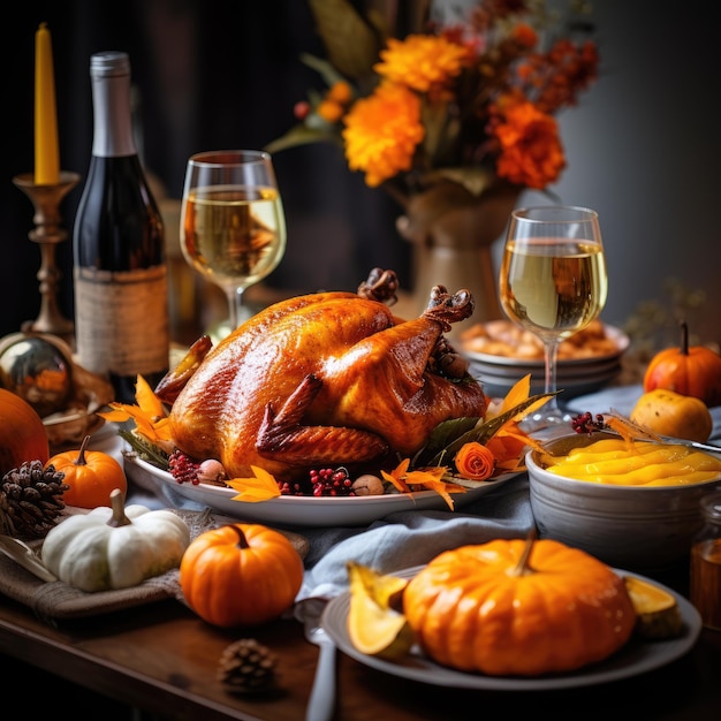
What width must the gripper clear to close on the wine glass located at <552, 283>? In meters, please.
I'd put it at 0.089 meters.

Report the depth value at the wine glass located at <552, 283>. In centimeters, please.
156.2 centimeters from the camera.

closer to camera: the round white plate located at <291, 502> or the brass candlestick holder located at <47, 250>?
The round white plate sits closer.

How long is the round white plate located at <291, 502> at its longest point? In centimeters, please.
Around 28.8 centimeters long.

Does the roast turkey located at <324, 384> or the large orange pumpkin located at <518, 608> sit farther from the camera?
The roast turkey.

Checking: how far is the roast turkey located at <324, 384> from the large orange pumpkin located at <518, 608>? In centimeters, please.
That's roughly 31.4 centimeters.

